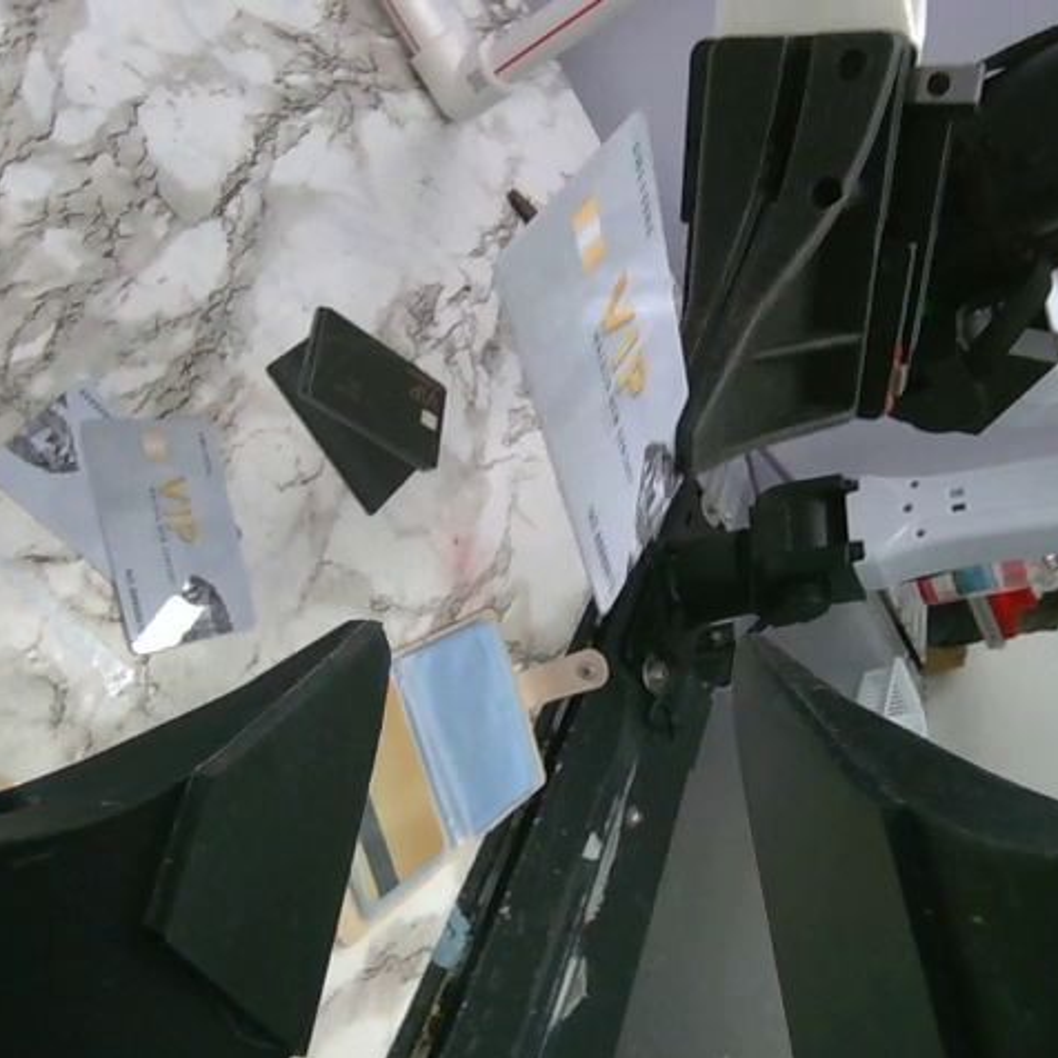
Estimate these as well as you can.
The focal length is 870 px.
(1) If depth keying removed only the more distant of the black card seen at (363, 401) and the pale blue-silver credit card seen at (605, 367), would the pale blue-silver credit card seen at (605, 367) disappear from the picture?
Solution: no
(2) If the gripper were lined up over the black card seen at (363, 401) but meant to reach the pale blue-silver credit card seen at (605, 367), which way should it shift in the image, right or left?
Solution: right
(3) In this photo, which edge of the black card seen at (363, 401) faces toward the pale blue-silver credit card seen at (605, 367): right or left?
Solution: right
